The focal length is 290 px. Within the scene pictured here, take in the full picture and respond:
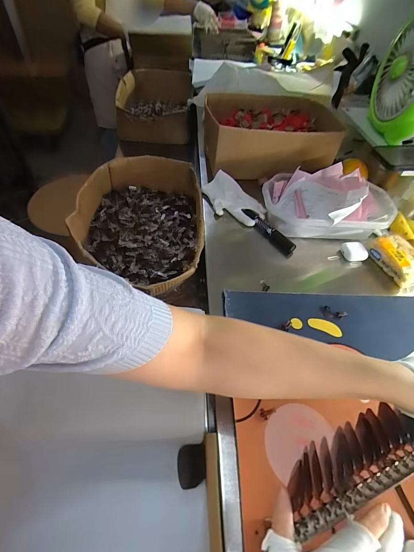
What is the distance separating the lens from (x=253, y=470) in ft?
1.11

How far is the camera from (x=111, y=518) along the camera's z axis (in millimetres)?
375

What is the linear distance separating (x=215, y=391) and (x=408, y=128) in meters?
0.65

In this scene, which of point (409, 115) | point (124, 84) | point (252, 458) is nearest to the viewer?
point (252, 458)

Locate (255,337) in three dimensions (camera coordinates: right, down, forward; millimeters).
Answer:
(48, 61, 283)

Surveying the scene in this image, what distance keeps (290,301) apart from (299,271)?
0.619 feet

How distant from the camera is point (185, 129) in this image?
1103 mm

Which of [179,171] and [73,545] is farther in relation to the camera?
[179,171]

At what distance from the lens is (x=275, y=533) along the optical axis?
0.25 m

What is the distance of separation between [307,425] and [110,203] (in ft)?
2.22

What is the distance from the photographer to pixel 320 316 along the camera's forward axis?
48.7 cm

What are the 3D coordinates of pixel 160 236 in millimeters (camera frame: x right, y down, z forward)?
(-112, -97, 693)

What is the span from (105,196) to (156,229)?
0.639 ft

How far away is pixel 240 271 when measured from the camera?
67.2 cm

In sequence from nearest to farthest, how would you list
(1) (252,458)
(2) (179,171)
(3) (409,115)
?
(1) (252,458)
(3) (409,115)
(2) (179,171)

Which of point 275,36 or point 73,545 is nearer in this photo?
point 73,545

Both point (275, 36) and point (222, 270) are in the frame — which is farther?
point (275, 36)

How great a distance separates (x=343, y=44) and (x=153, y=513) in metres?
1.70

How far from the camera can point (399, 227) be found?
635mm

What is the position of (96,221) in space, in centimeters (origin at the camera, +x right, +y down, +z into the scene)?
(-27.8, -13.6, 71.8)

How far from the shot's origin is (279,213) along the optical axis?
0.60m

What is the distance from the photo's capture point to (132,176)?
2.593ft

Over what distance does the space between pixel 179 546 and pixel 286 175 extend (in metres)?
0.67
